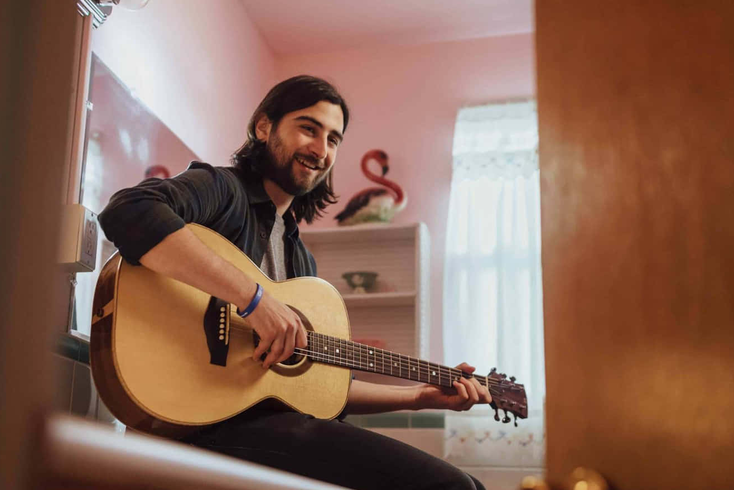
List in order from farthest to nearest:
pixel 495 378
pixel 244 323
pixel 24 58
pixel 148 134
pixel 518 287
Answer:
pixel 518 287
pixel 148 134
pixel 495 378
pixel 244 323
pixel 24 58

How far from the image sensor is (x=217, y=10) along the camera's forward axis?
3478mm

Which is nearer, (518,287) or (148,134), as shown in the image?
(148,134)

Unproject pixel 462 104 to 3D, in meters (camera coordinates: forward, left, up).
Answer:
(3.87, -0.44, 0.65)

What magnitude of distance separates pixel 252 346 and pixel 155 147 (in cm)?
143

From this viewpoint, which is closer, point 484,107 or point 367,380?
point 367,380

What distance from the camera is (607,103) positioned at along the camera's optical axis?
701 millimetres

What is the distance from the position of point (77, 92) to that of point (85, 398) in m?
0.80

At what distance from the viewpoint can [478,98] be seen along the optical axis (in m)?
3.87

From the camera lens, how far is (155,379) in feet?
4.48

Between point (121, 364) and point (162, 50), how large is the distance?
1.83 m

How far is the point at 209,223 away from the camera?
1.65m

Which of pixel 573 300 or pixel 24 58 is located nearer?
pixel 24 58

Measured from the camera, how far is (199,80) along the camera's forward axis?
326cm

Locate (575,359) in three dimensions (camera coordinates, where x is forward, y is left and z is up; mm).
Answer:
(671, -168, -93)

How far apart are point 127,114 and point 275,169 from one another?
876 millimetres

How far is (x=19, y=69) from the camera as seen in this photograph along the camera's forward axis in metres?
0.34

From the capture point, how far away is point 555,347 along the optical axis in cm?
69

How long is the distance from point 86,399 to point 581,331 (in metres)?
1.38

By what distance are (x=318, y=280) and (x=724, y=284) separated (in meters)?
1.28

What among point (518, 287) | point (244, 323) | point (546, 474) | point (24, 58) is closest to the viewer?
point (24, 58)

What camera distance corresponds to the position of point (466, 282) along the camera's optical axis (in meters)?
3.52

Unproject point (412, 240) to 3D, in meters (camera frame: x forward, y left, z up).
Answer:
(3.65, -0.20, 0.02)
